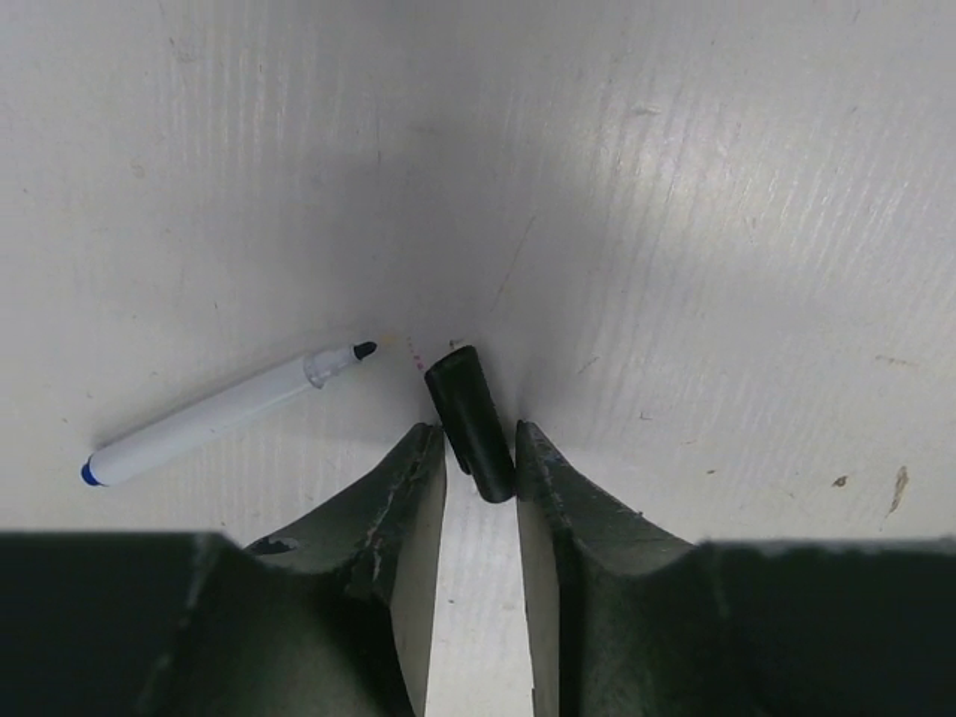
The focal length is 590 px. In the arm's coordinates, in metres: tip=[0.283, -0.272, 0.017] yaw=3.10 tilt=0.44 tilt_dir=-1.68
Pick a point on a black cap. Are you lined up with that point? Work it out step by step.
Black cap: at (468, 411)
Spot straight below the gripper: (479, 435)
Error right in the picture ≈ -0.002 m
Error up in the picture ≈ 0.009 m
Picture right, in the arm's axes = (cos(yaw), sin(yaw)) = (cos(3.10), sin(3.10)) = (-0.999, 0.042)
Picture up, in the arm's axes = (-sin(yaw), cos(yaw)) = (-0.042, -0.999)
Move = error right × picture right + error up × picture up = -0.002 × (-0.999, 0.042) + 0.009 × (-0.042, -0.999) = (0.002, -0.009) m
Target = tip + move = (0.283, -0.272) + (0.002, -0.009) = (0.285, -0.281) m
Distance to move = √(0.002² + (-0.009)²) = 0.009 m
Lined up (within 0.02 m)? 0.009 < 0.02, so yes
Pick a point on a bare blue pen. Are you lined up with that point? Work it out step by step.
Bare blue pen: at (226, 411)
Spot straight below the gripper: (479, 435)
Error right in the picture ≈ -0.062 m
Error up in the picture ≈ 0.007 m
Picture right, in the arm's axes = (cos(yaw), sin(yaw)) = (cos(3.10), sin(3.10)) = (-0.999, 0.042)
Picture up, in the arm's axes = (-sin(yaw), cos(yaw)) = (-0.042, -0.999)
Move = error right × picture right + error up × picture up = -0.062 × (-0.999, 0.042) + 0.007 × (-0.042, -0.999) = (0.062, -0.010) m
Target = tip + move = (0.283, -0.272) + (0.062, -0.010) = (0.345, -0.282) m
Distance to move = √(0.062² + (-0.010)²) = 0.063 m
Lined up (within 0.02 m)? 0.063 ≥ 0.02, so no
